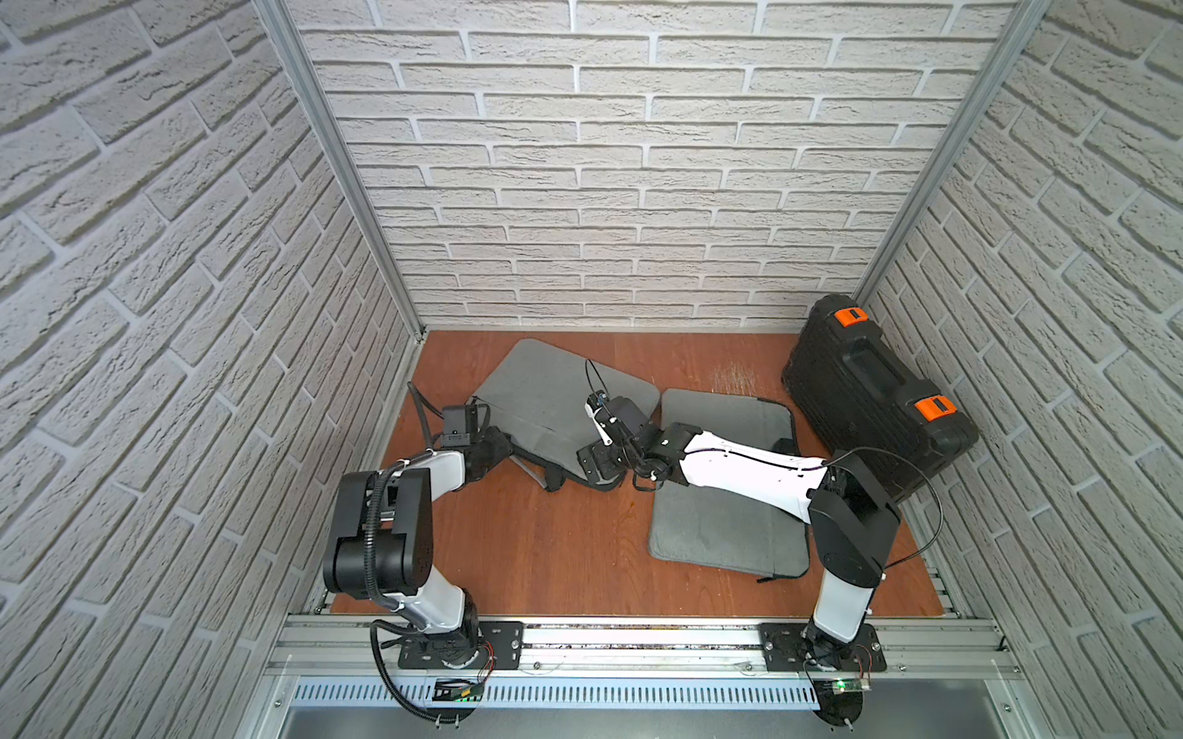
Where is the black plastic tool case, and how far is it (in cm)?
(846, 382), 87.7 cm
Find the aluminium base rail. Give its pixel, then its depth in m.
(557, 647), 0.765 m
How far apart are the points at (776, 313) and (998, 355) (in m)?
0.53
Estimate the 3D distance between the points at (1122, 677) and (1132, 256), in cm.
55.1
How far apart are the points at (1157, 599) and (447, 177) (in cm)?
129.0
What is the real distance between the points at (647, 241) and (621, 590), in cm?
76.0
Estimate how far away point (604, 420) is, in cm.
67.3
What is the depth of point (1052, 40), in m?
0.68
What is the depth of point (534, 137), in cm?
87.6
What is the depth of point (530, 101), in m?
0.82
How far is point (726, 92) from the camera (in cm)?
81.3
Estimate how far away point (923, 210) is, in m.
0.95
